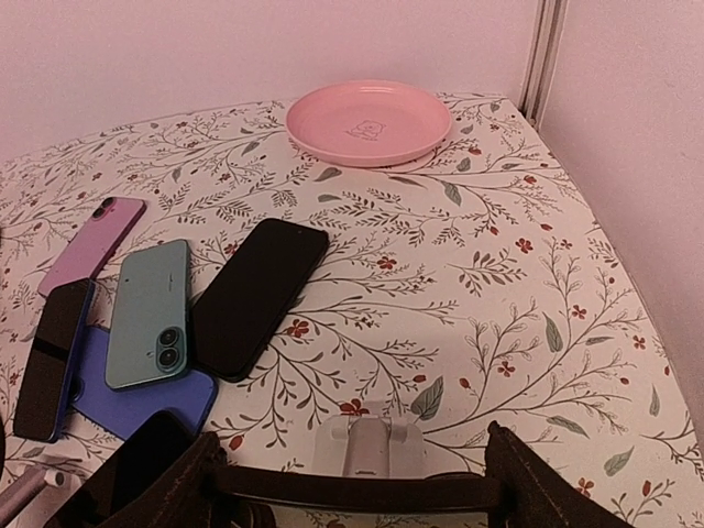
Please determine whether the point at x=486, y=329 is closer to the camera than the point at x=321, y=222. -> Yes
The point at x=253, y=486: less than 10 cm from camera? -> Yes
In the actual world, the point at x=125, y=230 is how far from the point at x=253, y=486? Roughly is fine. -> 36 cm
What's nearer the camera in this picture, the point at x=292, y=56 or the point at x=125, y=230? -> The point at x=125, y=230
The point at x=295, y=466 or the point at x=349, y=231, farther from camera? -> The point at x=349, y=231
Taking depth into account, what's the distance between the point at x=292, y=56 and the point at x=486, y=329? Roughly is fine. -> 43 cm
